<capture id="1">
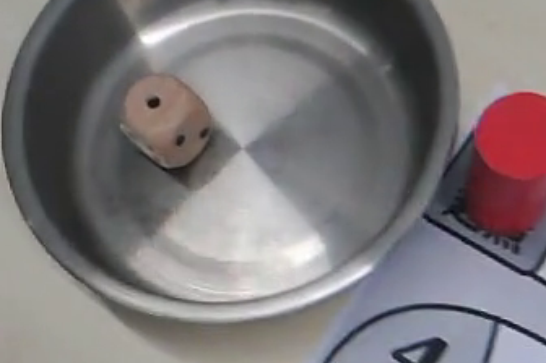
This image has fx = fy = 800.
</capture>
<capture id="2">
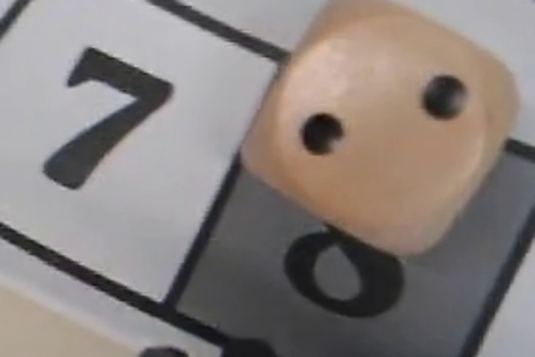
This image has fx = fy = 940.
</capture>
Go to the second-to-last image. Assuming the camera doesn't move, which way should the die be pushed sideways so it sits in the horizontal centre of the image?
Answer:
right
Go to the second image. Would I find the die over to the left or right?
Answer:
right
